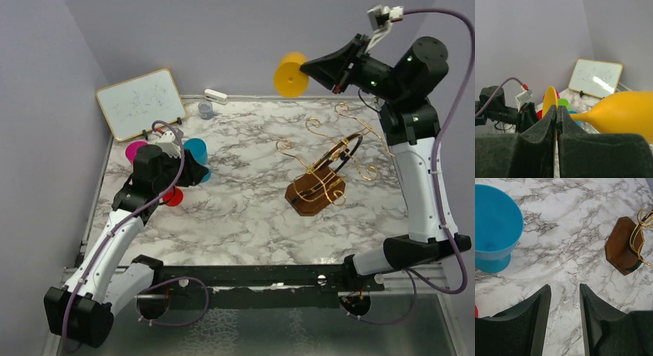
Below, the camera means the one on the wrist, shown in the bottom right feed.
Prompt: how far is the hand from the blue cup at (487, 222) at the finger tips
A) 175 mm
B) 89 mm
C) 46 mm
D) 23 mm
Response: A) 175 mm

